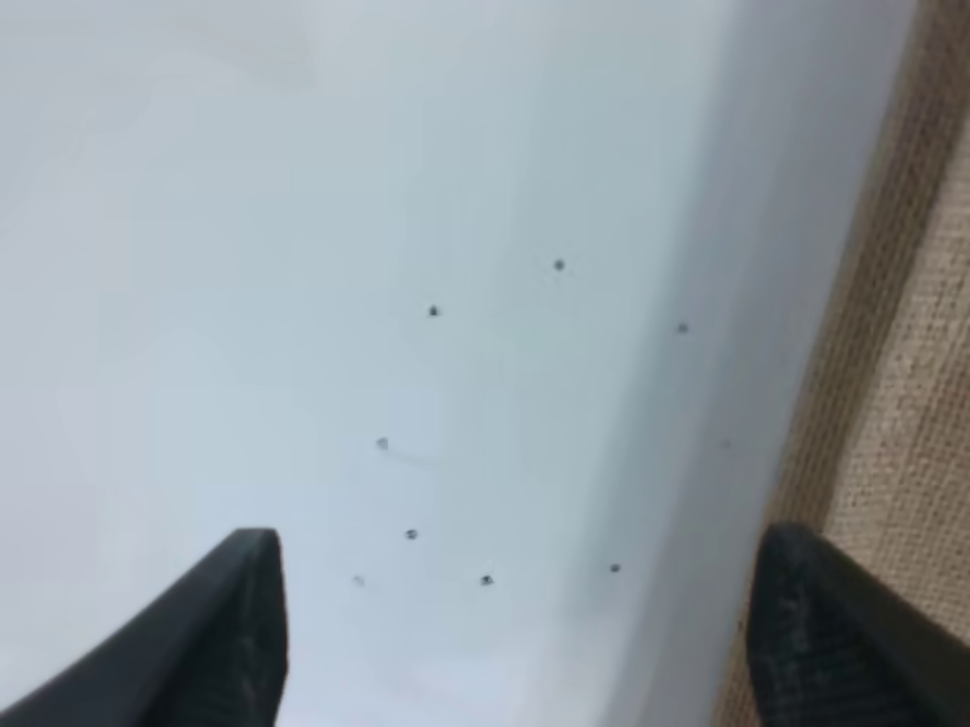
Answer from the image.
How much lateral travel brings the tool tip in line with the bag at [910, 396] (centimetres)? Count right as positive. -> 8.2
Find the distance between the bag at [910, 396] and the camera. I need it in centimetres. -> 19.0
